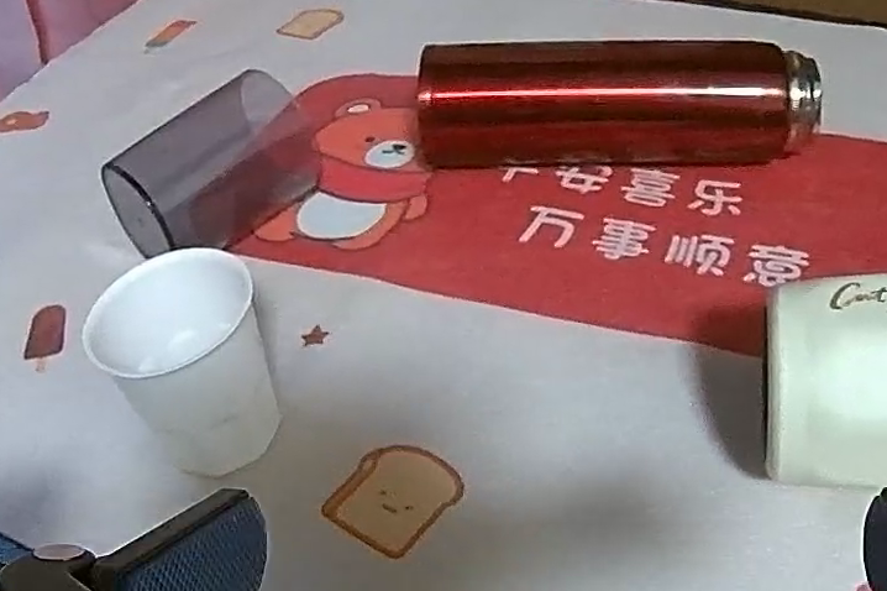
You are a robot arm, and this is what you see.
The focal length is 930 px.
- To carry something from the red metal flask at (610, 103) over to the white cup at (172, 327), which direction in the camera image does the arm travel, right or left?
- left
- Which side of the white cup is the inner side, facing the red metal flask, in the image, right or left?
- right
